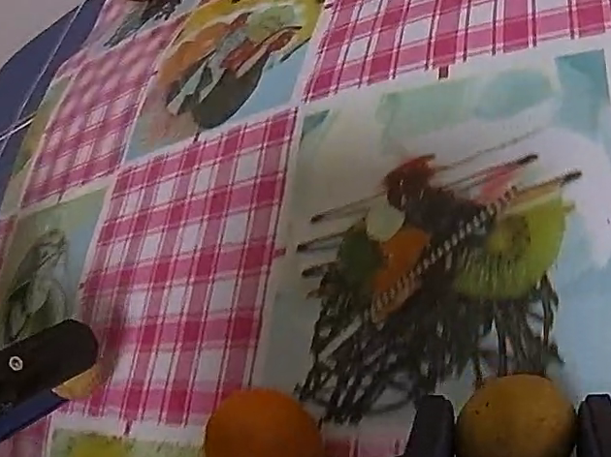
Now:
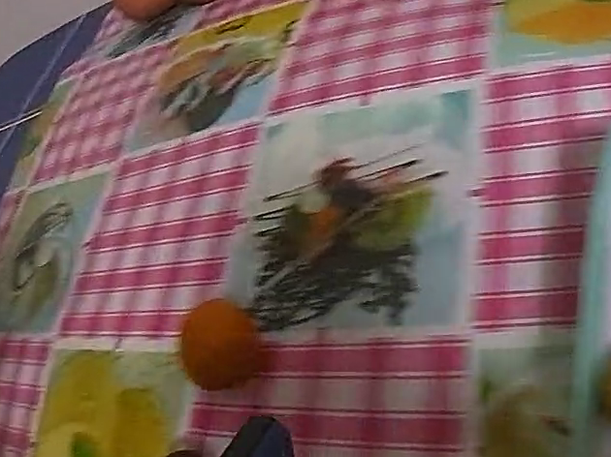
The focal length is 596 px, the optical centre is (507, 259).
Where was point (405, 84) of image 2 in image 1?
[500, 46]
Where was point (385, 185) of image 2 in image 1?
[491, 194]
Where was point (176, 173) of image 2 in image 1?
[187, 186]
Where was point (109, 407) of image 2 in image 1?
out of view
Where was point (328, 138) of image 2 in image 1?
[395, 128]
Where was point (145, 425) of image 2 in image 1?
out of view
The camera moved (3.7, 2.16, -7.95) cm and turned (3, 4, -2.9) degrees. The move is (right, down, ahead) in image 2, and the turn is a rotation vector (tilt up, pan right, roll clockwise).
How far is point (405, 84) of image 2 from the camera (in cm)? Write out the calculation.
In image 1: (500, 46)
Lens distortion: too large to triangulate
Depth by eye ≈ 27.7 cm
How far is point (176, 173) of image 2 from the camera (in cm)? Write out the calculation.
In image 1: (187, 186)
Lens distortion: too large to triangulate
Depth by eye ≈ 29.7 cm
